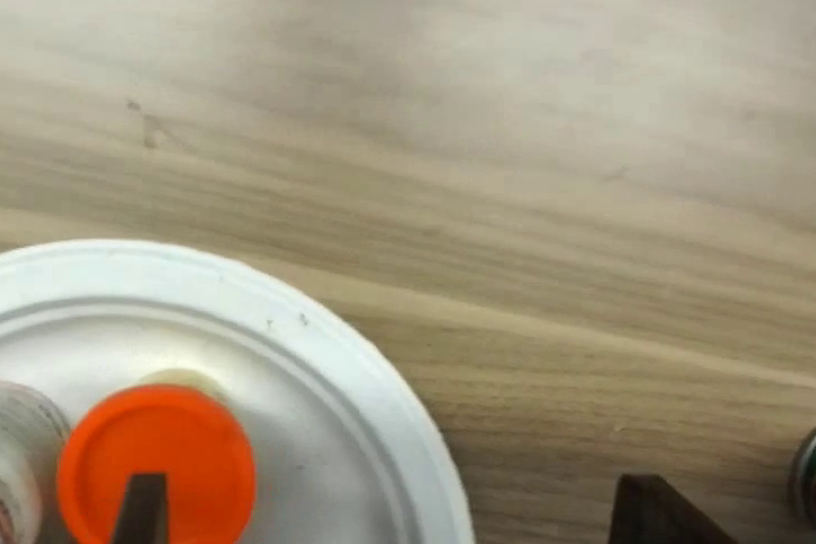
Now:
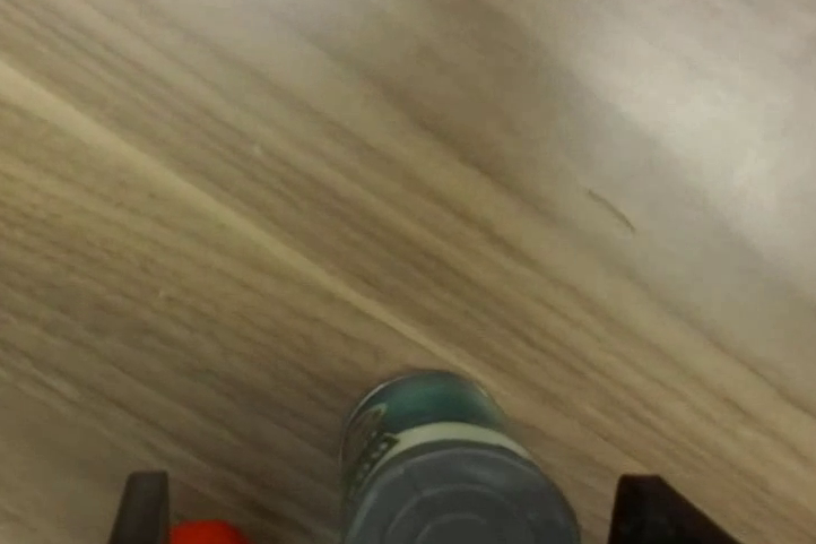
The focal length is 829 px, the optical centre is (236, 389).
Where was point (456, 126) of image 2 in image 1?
out of view
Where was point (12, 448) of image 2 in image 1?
out of view
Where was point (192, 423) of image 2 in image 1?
hidden
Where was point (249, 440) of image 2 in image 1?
[717, 516]
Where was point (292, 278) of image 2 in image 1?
[720, 378]
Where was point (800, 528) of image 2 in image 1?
out of view
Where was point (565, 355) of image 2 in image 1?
out of view
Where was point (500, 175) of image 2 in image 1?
out of view
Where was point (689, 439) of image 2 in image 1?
out of view
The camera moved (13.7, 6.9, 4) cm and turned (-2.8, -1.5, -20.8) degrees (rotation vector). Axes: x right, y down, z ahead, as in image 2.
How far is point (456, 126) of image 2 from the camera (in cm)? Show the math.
In image 1: out of view, so can't triangulate
Depth ≈ 20.3 cm
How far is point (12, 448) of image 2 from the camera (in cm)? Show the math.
In image 1: out of view, so can't triangulate
Depth ≈ 23.8 cm
